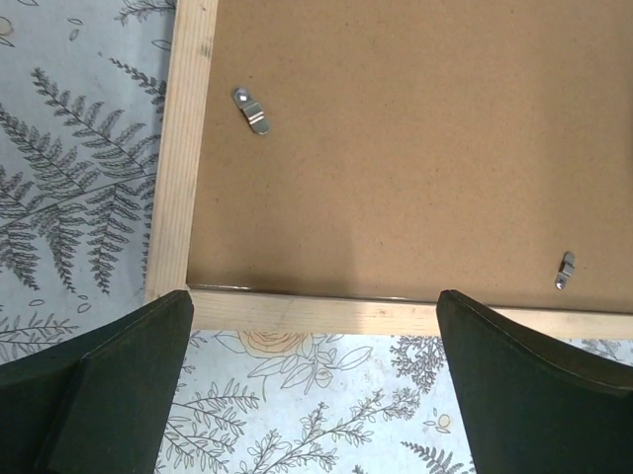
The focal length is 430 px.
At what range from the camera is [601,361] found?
81 mm

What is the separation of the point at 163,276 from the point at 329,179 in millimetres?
84

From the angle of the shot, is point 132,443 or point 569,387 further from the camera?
point 132,443

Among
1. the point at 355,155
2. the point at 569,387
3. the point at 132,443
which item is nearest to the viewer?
the point at 569,387

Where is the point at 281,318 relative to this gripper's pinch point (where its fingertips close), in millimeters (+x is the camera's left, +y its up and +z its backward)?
(15, -14, -32)

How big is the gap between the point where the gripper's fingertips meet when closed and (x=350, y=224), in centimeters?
6.1

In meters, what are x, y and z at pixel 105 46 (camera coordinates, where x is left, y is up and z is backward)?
(0.087, 0.079, -0.176)

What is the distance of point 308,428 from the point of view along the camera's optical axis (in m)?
0.20

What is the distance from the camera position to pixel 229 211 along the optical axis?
183 millimetres

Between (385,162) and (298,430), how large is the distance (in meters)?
0.14

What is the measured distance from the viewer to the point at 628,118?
0.881 feet

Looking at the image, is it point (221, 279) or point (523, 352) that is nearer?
point (523, 352)

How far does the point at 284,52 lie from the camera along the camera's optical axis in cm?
19.4

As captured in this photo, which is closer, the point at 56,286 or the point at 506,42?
the point at 56,286

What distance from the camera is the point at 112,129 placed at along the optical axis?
17.7cm

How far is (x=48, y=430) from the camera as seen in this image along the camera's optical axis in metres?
0.07

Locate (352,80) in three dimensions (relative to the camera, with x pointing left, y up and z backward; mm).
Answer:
(-17, 75, -204)

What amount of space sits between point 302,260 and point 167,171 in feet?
0.23

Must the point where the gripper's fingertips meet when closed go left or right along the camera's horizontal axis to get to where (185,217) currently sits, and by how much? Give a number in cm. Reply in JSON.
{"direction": "left", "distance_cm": 5.2}

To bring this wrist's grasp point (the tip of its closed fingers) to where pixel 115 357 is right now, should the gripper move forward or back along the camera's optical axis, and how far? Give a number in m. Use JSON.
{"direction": "back", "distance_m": 0.057}

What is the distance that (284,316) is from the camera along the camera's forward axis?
0.18 metres

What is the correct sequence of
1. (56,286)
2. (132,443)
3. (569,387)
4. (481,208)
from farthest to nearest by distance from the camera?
(481,208) > (56,286) > (132,443) > (569,387)

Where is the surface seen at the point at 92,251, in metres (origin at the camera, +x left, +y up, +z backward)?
(0.092, -0.006, -0.175)

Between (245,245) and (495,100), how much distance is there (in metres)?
0.16

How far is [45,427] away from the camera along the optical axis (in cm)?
6.9

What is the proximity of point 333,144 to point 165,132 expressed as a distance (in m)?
0.07

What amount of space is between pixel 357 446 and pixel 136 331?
15.4 centimetres
